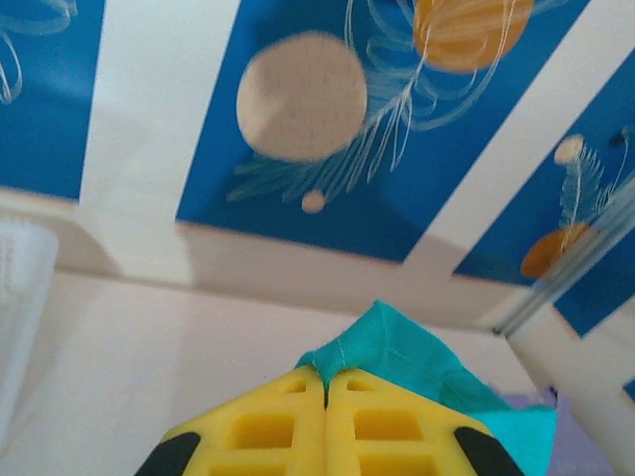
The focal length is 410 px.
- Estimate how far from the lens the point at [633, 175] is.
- 763 millimeters
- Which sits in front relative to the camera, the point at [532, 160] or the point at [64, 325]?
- the point at [64, 325]
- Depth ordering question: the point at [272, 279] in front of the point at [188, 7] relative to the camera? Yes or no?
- no
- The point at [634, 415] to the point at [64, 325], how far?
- 967 millimeters
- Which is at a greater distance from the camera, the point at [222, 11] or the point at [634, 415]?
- the point at [634, 415]
